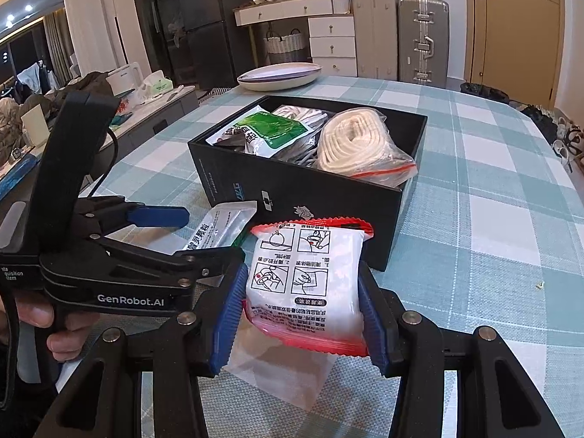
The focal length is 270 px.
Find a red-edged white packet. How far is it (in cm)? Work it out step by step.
Pixel: (301, 290)
Endpoints: (247, 281), (357, 287)
Span in the image = sqrt((357 - 247)**2 + (287 - 281)**2) = 110 px
True span ~ 4.5 cm
Distance = focal length * true span / span in the image = 270 * 4.5 / 110 = 11.0 cm
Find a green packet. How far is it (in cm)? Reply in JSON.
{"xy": [267, 132], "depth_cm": 20.8}
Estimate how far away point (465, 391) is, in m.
0.053
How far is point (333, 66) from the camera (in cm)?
178.9
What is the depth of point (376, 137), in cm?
17.2
